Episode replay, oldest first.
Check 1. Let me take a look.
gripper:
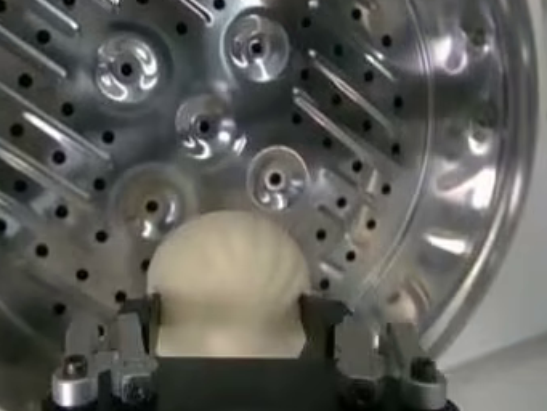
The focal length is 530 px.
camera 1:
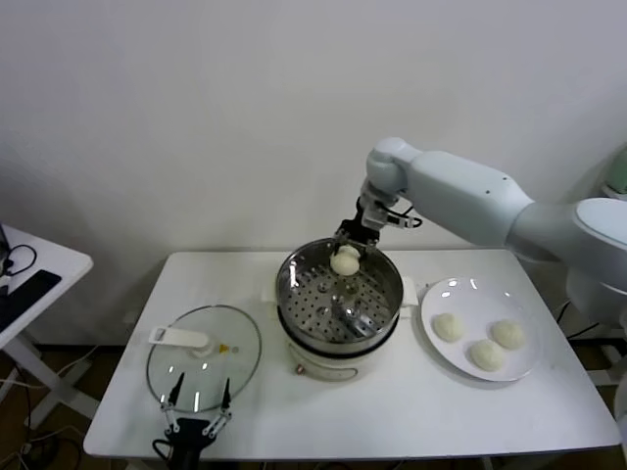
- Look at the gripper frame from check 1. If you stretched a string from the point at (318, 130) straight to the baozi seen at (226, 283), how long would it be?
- 12 cm
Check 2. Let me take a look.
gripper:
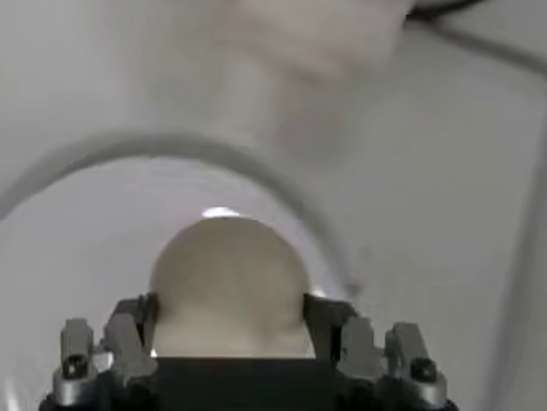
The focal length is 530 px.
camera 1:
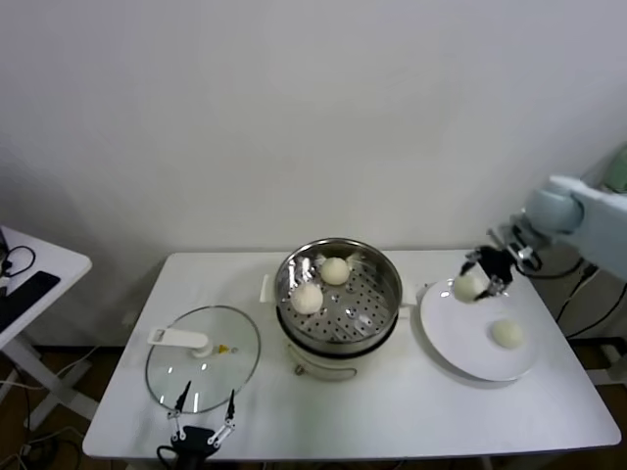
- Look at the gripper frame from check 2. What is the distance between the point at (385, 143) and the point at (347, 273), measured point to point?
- 12 cm
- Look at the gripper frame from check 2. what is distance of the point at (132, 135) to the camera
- 40 cm
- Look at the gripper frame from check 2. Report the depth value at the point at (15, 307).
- 36 cm
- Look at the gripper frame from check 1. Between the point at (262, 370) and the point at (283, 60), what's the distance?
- 18 cm
